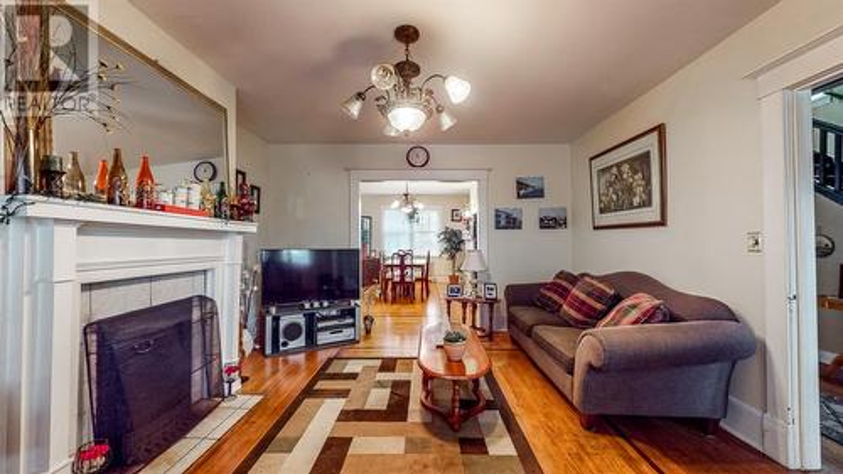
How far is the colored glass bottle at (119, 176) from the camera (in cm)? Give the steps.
Edge pixels: (120, 148), (117, 204)
Physical size ≈ 26.9 cm
Size in the image = √((120 - 117)² + (204 - 148)²) = 56 px
Focal length ≈ 360 px
Depth = focal length × physical size / size in the image = 360 × 26.9 / 56 = 172.9 cm
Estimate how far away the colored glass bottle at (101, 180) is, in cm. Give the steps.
Edge pixels: (103, 159), (101, 197)
Physical size ≈ 17.8 cm
Size in the image = √((103 - 101)² + (197 - 159)²) = 38 px
Depth = focal length × physical size / size in the image = 360 × 17.8 / 38 = 168.6 cm
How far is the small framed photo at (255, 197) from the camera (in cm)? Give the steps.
Edge pixels: (255, 184), (258, 214)
Physical size ≈ 34.5 cm
Size in the image = √((258 - 255)² + (214 - 184)²) = 30 px
Depth = focal length × physical size / size in the image = 360 × 34.5 / 30 = 414.0 cm
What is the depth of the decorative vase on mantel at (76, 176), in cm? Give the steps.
Edge pixels: (71, 151), (76, 194)
Physical size ≈ 18.8 cm
Size in the image = √((76 - 71)² + (194 - 151)²) = 43 px
Depth = focal length × physical size / size in the image = 360 × 18.8 / 43 = 157.4 cm
